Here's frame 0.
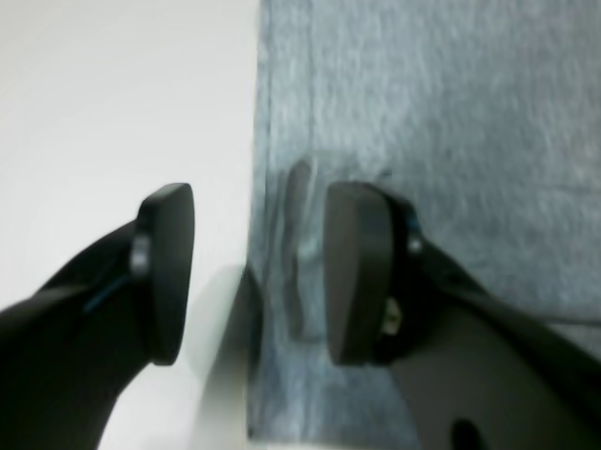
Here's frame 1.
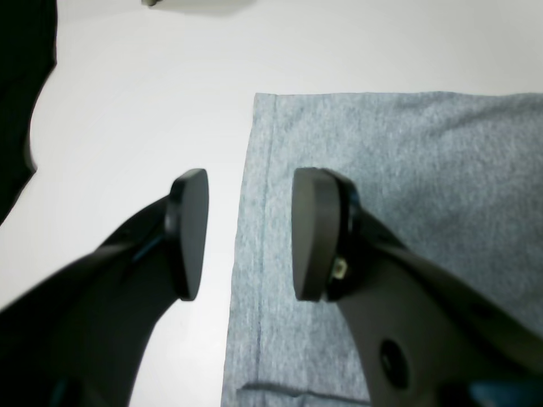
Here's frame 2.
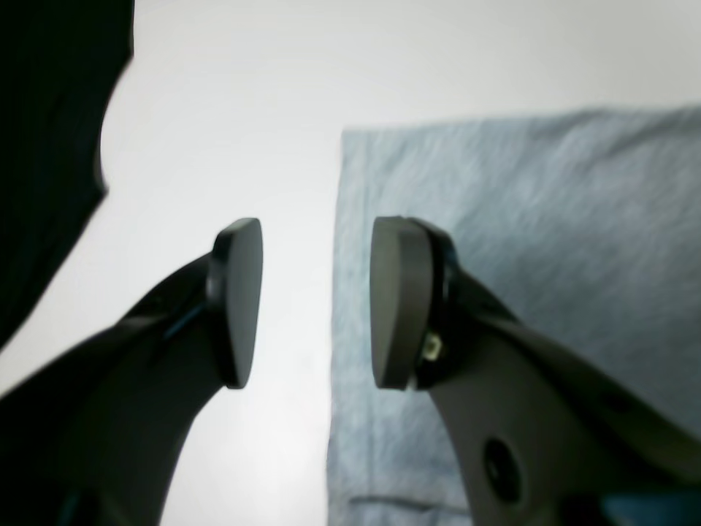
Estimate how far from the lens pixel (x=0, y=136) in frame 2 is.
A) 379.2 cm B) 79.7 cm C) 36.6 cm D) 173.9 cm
C) 36.6 cm
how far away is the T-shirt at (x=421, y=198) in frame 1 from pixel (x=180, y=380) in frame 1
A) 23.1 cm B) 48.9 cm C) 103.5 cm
A) 23.1 cm
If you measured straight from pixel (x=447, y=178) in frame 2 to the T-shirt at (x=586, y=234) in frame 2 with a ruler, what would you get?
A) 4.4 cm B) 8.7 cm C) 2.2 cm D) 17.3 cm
B) 8.7 cm
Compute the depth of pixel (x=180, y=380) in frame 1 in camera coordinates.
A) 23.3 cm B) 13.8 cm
A) 23.3 cm
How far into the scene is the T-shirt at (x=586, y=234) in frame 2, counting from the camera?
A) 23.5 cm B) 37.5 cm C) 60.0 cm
A) 23.5 cm
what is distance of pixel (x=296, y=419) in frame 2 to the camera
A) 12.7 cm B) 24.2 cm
B) 24.2 cm
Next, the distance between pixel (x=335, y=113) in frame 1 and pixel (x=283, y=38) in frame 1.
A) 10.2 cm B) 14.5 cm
A) 10.2 cm
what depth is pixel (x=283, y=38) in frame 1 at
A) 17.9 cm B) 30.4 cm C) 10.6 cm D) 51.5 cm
B) 30.4 cm
